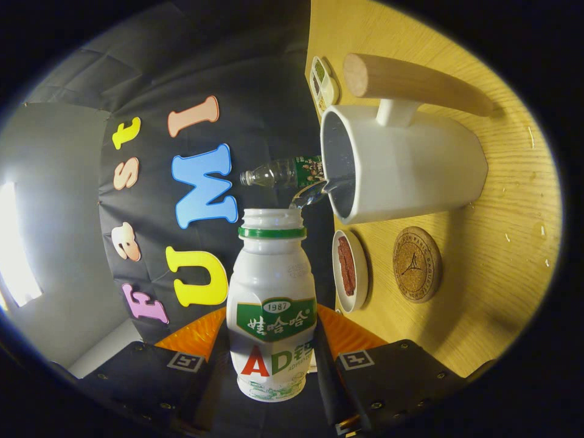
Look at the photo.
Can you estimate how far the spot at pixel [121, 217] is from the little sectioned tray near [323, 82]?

Approximately 1.095 meters

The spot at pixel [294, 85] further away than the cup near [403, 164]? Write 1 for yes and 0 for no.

1

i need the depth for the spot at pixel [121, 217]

Approximately 0.756 meters

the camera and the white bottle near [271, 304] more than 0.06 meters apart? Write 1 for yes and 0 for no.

1

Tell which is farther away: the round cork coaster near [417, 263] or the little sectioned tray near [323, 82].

The little sectioned tray

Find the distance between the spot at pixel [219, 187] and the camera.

Approximately 0.729 meters

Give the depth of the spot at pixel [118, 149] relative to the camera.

Approximately 0.726 meters

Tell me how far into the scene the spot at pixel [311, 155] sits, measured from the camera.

Approximately 0.708 meters

